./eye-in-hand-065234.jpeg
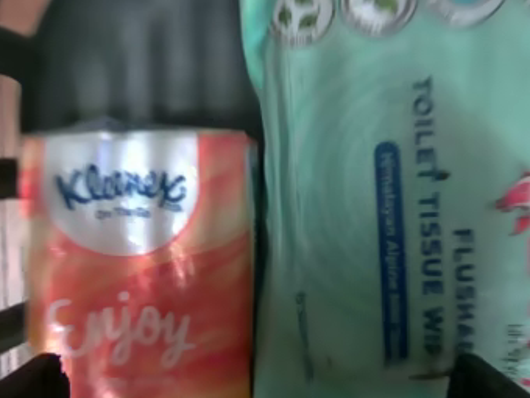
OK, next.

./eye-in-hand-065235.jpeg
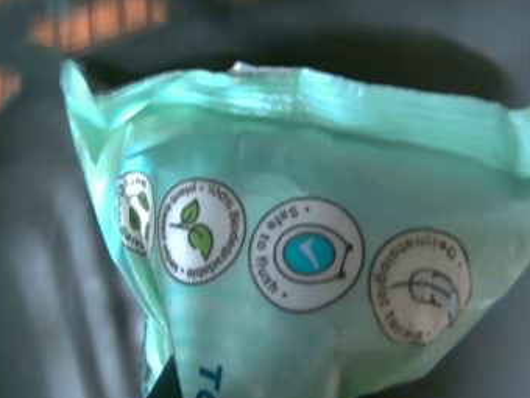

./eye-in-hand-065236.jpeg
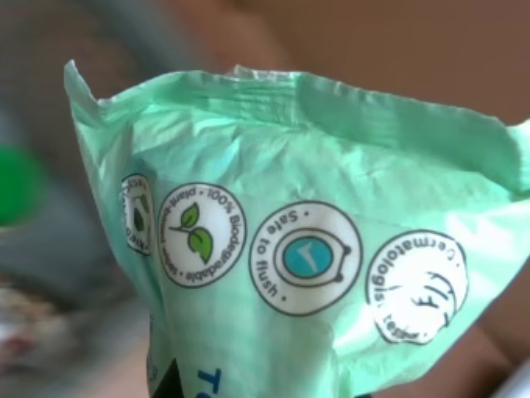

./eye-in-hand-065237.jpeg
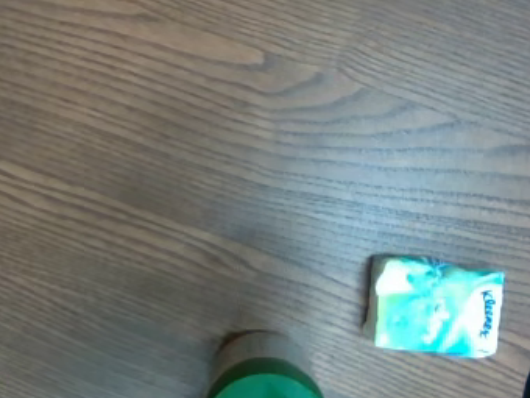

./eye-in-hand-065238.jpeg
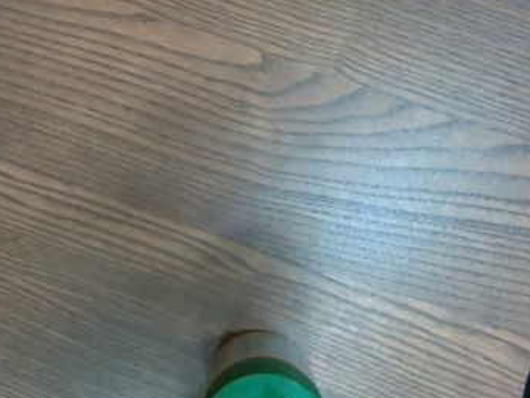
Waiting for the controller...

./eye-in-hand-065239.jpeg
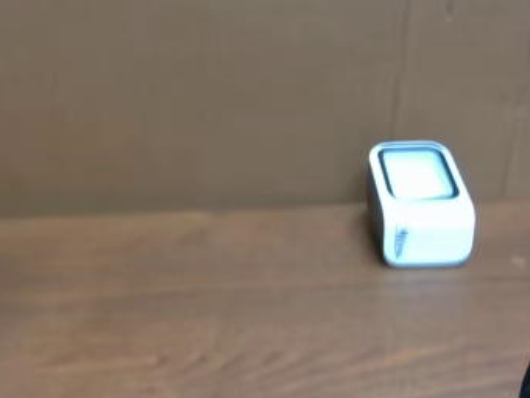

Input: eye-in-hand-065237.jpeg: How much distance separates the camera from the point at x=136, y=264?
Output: Approximately 0.322 meters
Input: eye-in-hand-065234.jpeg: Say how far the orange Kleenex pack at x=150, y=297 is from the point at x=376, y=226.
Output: Approximately 0.050 meters
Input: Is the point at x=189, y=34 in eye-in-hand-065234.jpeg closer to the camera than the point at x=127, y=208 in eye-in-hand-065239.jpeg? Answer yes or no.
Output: Yes
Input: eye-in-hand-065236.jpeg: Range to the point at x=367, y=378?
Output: Approximately 0.071 meters
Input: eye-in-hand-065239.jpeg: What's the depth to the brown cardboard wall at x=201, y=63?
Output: Approximately 0.574 meters
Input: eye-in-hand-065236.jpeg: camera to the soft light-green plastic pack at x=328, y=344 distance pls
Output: Approximately 0.068 meters
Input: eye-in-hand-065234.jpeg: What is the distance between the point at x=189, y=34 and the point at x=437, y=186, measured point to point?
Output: Approximately 0.072 meters
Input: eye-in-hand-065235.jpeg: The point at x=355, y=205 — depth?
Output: Approximately 0.065 meters
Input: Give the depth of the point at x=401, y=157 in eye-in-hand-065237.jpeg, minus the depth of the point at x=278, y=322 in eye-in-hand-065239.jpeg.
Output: -0.123 meters
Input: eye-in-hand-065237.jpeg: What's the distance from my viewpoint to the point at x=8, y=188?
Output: Approximately 0.321 meters
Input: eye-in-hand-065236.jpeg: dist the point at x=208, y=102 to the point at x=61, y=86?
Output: Approximately 0.353 meters
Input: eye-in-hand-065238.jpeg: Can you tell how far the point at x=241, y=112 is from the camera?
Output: Approximately 0.329 meters
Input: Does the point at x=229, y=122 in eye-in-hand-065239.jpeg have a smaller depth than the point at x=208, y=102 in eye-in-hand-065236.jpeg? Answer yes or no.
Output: No
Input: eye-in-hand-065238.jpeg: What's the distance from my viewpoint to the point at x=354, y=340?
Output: Approximately 0.329 meters
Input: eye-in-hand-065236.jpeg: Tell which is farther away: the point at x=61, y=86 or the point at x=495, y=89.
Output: The point at x=495, y=89
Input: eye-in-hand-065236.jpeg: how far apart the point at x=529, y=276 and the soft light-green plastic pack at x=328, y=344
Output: Approximately 0.670 meters
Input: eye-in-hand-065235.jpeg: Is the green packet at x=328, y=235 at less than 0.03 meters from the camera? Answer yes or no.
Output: No
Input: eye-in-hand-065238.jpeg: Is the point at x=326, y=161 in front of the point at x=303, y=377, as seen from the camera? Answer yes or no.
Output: No
